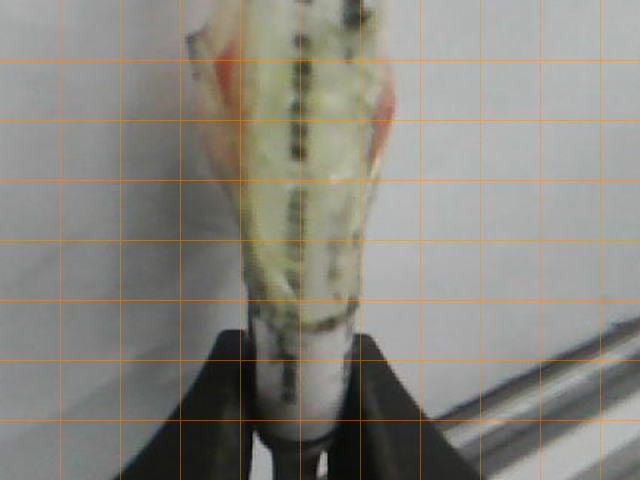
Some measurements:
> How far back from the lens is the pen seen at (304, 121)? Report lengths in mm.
79 mm.
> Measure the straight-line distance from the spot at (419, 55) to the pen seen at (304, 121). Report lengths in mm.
56 mm.
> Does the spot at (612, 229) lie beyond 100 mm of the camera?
Yes.
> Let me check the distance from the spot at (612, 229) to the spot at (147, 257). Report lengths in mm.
124 mm.
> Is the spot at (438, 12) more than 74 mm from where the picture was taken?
Yes.
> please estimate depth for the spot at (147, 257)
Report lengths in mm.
117 mm.
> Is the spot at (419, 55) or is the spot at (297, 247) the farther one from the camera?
The spot at (419, 55).
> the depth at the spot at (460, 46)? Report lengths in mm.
131 mm.
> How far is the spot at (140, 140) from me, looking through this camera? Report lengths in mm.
106 mm.
